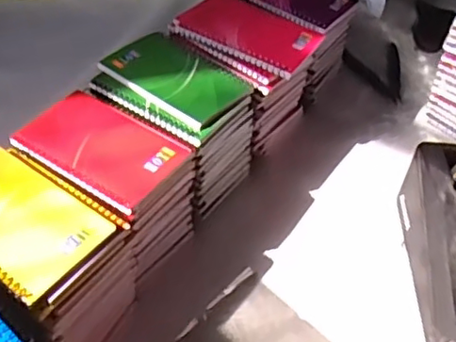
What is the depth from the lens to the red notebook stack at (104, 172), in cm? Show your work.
Opposite edges: (51, 106), (180, 241)
Physical size across the line of sight ~ 16.8 cm
Apparent size = sqrt((180 - 51)**2 + (241 - 106)**2) = 187 px
Focal length ~ 620 px
Distance = focal length * physical size / apparent size = 620 * 16.8 / 187 = 55.7 cm
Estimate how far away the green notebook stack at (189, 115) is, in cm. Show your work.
Opposite edges: (129, 43), (245, 177)
Physical size across the line of sight ~ 18.0 cm
Apparent size = sqrt((245 - 129)**2 + (177 - 43)**2) = 177 px
Distance = focal length * physical size / apparent size = 620 * 18.0 / 177 = 63.1 cm
